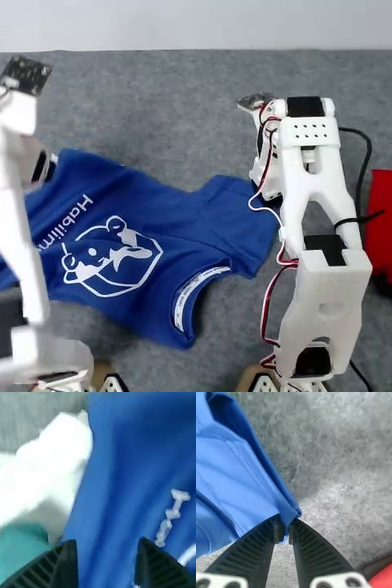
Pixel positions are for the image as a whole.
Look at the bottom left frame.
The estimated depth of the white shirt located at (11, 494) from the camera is 231 millimeters.
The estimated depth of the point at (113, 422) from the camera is 228 millimeters.
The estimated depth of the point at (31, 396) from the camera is 254 millimeters.
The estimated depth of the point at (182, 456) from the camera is 224 millimeters.
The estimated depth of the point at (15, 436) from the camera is 256 millimeters.
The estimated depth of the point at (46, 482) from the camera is 233 millimeters.
